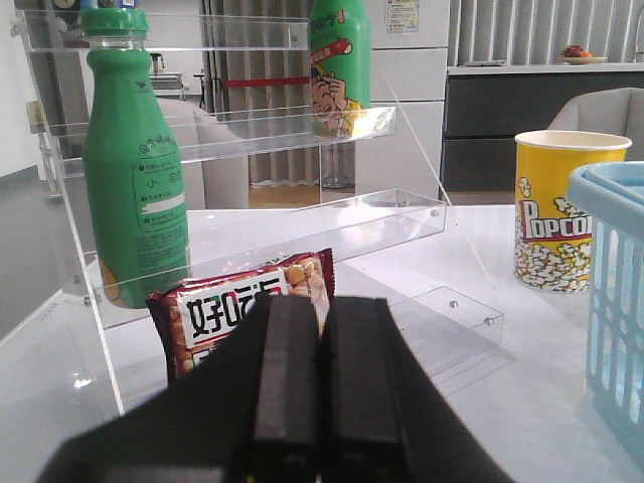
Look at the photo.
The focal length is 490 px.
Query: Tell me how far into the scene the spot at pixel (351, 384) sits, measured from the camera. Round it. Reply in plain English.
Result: Roughly 8 cm.
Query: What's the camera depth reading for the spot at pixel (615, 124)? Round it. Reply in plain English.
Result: 168 cm, roughly.
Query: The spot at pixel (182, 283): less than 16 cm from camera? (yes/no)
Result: no
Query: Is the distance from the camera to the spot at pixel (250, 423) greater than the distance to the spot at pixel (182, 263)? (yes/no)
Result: no
